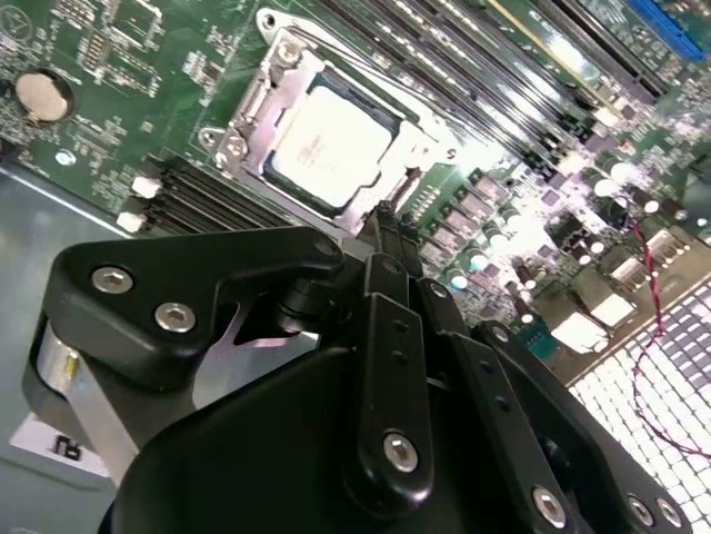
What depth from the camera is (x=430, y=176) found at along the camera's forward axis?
0.20m

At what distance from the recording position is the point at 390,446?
0.205 ft

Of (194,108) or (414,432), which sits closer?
(414,432)

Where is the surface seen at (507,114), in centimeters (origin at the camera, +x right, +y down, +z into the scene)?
(6.6, -6.4, 18.8)

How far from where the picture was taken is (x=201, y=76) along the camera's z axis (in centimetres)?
18.4

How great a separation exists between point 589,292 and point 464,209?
0.248ft

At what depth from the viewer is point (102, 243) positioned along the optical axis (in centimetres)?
7.7

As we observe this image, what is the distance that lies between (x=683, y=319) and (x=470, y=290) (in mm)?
95

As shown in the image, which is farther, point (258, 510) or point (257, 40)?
point (257, 40)

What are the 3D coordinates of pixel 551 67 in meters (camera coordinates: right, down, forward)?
(0.080, -0.080, 0.177)

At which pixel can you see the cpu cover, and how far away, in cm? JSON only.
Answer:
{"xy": [280, 81], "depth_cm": 17.9}

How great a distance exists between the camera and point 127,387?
0.07m

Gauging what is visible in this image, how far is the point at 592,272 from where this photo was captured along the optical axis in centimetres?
22.2

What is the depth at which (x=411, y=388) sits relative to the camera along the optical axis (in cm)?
7.6

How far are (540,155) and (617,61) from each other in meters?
0.04

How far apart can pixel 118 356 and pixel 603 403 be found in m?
0.21

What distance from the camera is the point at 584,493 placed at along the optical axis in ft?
0.27

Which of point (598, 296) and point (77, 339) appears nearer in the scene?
point (77, 339)
